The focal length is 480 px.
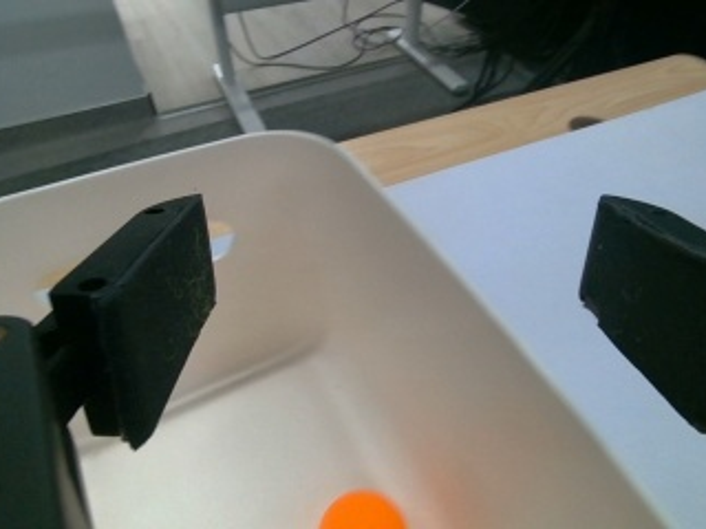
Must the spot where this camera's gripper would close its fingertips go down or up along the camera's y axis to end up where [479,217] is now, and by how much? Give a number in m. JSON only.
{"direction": "up", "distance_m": 0.034}

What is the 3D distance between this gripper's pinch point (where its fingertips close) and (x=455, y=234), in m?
0.272

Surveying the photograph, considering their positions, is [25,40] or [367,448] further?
[25,40]

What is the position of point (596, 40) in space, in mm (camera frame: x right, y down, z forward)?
(754, -692, 1446)

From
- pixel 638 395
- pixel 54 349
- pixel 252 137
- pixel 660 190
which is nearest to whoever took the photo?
pixel 54 349

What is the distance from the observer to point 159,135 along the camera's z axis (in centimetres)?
161.8

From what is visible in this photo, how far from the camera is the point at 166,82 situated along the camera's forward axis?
186.5 centimetres

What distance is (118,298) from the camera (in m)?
0.070

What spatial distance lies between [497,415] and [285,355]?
16.0cm

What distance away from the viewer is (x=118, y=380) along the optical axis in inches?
2.87

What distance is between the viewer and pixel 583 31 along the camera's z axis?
1.456m

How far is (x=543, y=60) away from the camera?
182.2cm

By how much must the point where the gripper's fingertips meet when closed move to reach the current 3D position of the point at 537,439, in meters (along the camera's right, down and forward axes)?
(0.047, 0.057, 0.034)

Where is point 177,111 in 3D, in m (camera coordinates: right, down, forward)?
(-0.624, -0.547, 1.726)

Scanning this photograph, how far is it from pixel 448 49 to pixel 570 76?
66.6 centimetres

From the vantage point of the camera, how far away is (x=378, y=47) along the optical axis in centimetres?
209.5

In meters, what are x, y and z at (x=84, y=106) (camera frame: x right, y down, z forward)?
(-0.894, -0.527, 1.620)

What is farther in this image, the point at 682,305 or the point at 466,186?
the point at 466,186

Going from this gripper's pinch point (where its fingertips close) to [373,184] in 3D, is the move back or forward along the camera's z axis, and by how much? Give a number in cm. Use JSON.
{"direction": "forward", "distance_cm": 6.9}

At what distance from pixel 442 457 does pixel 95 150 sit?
5.449ft

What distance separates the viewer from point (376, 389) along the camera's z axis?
0.824ft

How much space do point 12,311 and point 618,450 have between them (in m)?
0.304

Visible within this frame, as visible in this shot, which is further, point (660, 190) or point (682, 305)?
point (660, 190)

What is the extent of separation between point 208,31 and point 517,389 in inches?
94.65

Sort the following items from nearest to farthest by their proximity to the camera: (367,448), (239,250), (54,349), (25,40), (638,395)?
1. (54,349)
2. (239,250)
3. (367,448)
4. (638,395)
5. (25,40)

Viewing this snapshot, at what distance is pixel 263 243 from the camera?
0.235 m
